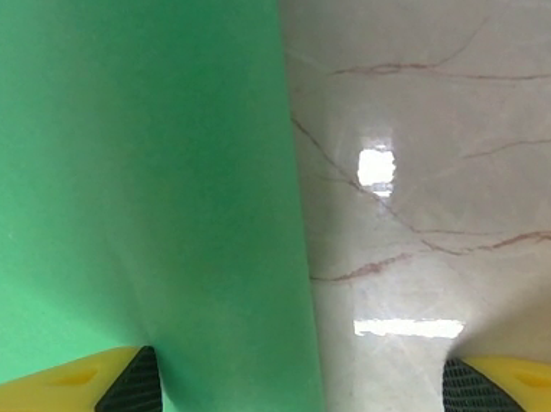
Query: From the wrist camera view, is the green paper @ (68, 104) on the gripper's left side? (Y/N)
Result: Y.
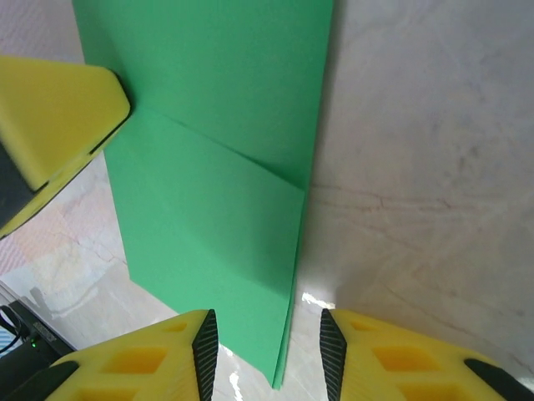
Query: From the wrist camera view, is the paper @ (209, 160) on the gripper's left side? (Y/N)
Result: Y.
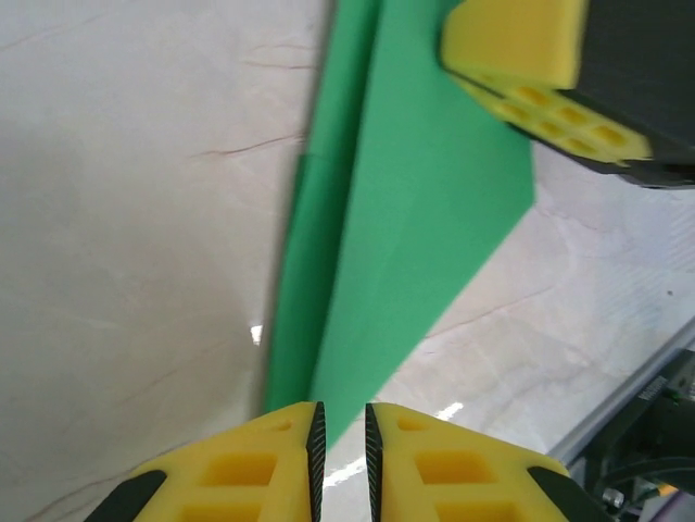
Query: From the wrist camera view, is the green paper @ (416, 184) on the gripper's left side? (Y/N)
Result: N.
